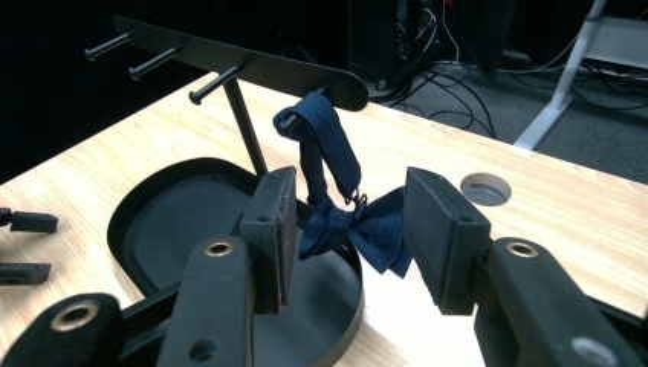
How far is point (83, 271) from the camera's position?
0.342 m

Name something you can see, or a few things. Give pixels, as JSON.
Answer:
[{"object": "navy bow tie", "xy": [359, 230]}]

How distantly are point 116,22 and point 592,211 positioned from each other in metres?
0.458

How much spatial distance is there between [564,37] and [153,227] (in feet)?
6.050

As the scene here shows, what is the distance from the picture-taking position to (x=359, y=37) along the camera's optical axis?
5.107 feet

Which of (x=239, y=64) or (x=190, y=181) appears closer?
(x=239, y=64)

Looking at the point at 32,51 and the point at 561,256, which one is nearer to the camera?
the point at 561,256

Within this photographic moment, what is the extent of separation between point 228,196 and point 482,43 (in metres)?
1.496

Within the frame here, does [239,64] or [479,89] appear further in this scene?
[479,89]

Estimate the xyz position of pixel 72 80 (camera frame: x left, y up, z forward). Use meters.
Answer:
(0.515, 0.212, 0.677)

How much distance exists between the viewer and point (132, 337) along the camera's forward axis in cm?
6.2

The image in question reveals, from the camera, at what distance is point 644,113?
1.346 m

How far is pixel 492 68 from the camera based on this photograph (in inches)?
54.47

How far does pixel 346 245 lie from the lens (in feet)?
1.008

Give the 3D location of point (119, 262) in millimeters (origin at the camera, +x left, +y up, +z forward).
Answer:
(192, -75, 312)

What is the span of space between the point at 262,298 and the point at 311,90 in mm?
140

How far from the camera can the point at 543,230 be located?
0.305 metres

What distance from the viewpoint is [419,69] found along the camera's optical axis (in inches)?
68.09
